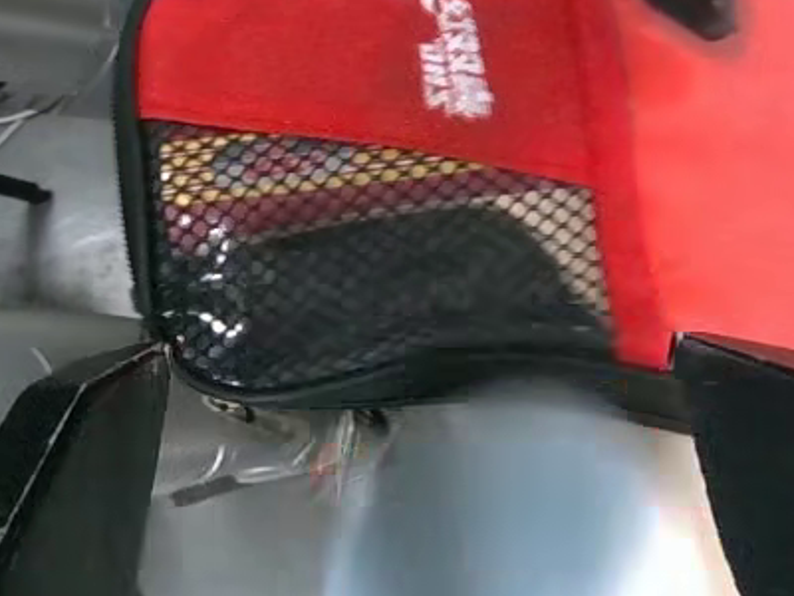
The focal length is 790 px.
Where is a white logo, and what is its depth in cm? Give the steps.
Position in the image: (453, 74)
Edges: (419, 55), (481, 49)
Apparent size = √((481 - 419)² + (55 - 49)²) = 62 px
Real size ≈ 1.5 cm
Distance from the camera = focal length × real size / apparent size = 790 × 1.5 / 62 = 19.1 cm
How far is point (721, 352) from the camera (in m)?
0.093
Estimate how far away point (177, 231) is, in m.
0.191
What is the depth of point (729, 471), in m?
0.089
